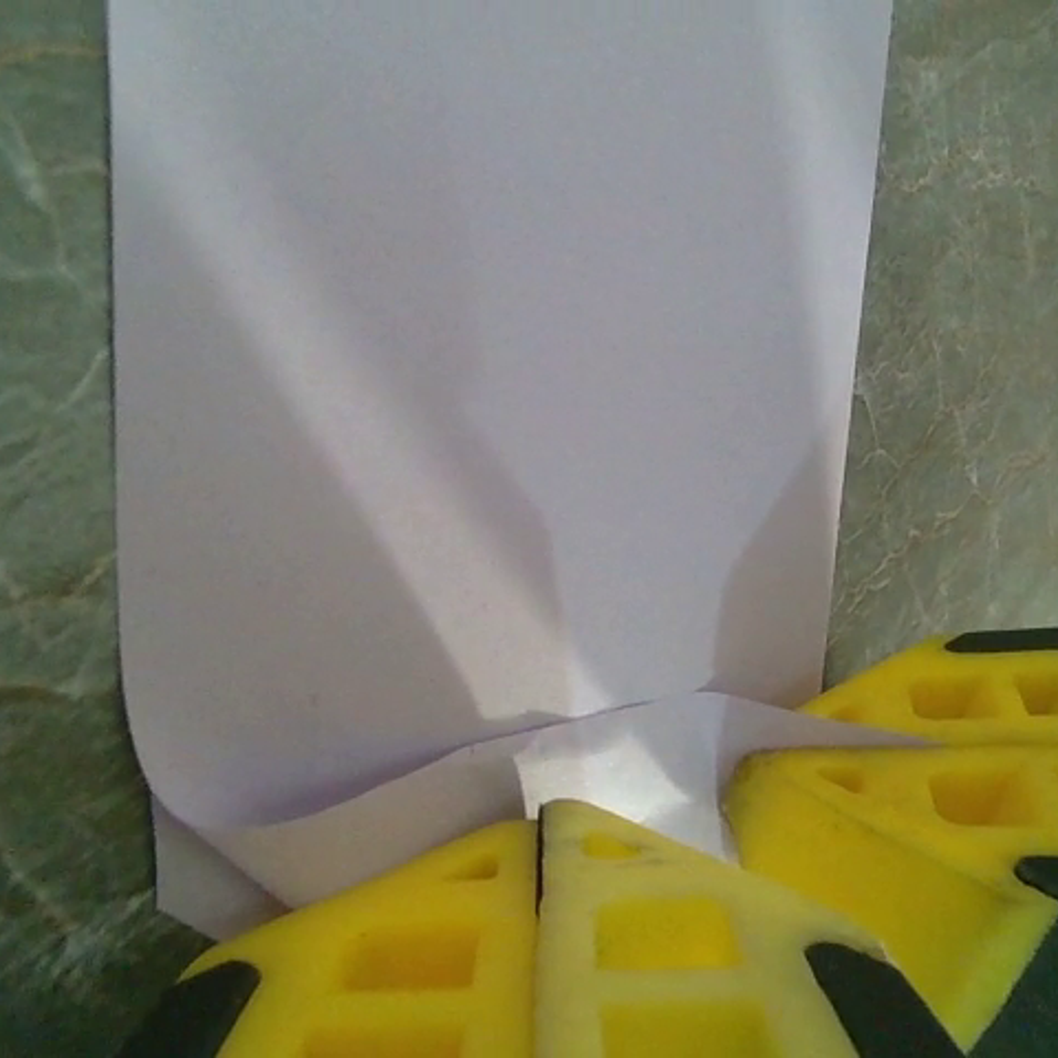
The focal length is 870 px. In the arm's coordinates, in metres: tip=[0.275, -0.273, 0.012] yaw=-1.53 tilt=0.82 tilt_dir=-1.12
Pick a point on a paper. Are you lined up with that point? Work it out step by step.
Paper: at (488, 285)
Going straight down, the gripper lands at: (535, 842)
Offset right in the picture ≈ -0.005 m
Offset up in the picture ≈ 0.059 m
Picture right, in the arm's axes = (cos(yaw), sin(yaw)) = (cos(-1.53), sin(-1.53)) = (0.041, -0.999)
Picture up, in the arm's axes = (-sin(yaw), cos(yaw)) = (0.999, 0.041)
Move = offset right · picture right + offset up · picture up = -0.005 · (0.041, -0.999) + 0.059 · (0.999, 0.041) = (0.059, 0.007) m
Goal = tip + move = (0.275, -0.273) + (0.059, 0.007) = (0.334, -0.266) m
Distance to move = √(0.059² + 0.007²) = 0.059 m
Lined up (within 0.02 m)? 0.059 ≥ 0.02, so no
